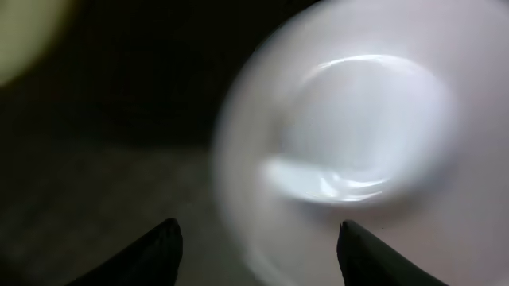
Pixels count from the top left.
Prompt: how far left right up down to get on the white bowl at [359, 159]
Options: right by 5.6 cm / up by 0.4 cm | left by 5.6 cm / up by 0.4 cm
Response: right by 5.6 cm / up by 0.4 cm

